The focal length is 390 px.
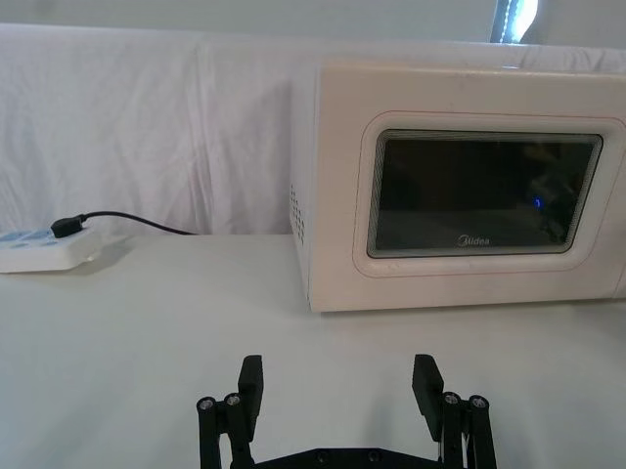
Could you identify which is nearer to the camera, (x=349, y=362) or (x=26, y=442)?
(x=26, y=442)

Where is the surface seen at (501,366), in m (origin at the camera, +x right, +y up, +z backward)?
(0.165, -0.118, -0.343)

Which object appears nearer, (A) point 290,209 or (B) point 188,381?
(B) point 188,381

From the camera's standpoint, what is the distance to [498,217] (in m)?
0.386

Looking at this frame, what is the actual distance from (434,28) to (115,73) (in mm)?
647

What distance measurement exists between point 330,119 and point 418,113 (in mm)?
75

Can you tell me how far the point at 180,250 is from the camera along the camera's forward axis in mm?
558

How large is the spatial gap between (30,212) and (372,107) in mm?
617

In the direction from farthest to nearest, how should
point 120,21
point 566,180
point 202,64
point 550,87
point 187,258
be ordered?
point 120,21 → point 202,64 → point 187,258 → point 566,180 → point 550,87

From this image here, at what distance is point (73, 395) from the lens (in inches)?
12.02

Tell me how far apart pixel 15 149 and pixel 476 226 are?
680 mm

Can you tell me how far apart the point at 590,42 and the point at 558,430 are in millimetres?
915

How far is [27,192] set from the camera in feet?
2.061

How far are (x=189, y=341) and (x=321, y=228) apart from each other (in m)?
0.167

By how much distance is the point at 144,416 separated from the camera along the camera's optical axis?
28.7cm

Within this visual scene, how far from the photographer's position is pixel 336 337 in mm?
379

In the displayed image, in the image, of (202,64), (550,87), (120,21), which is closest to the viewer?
(550,87)

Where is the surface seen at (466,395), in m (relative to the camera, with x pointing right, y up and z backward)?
(0.121, -0.130, -0.311)

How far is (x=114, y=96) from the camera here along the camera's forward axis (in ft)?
1.936

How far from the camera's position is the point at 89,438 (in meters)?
0.270

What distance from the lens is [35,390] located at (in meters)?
0.309

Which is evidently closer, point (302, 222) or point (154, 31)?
point (302, 222)

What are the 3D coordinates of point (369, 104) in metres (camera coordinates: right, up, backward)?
(0.043, 0.107, -0.316)
